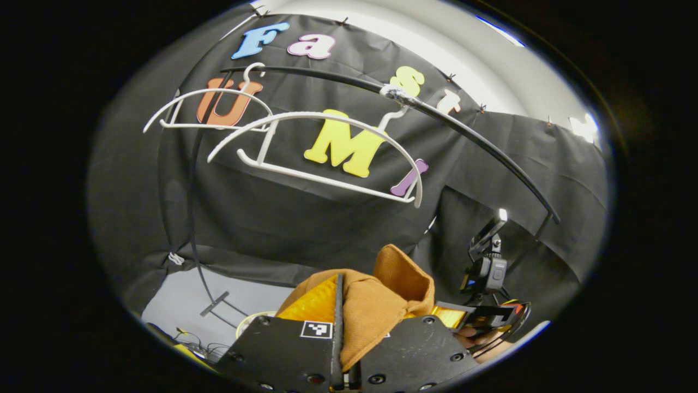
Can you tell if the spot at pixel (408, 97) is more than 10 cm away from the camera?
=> yes
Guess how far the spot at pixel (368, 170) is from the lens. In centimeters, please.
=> 85.8 cm
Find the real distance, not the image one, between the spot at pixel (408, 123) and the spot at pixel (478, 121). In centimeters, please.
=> 57.8 cm
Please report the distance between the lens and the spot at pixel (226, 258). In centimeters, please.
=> 83.7 cm
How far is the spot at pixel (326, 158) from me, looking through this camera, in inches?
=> 30.3 in
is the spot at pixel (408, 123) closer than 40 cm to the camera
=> no
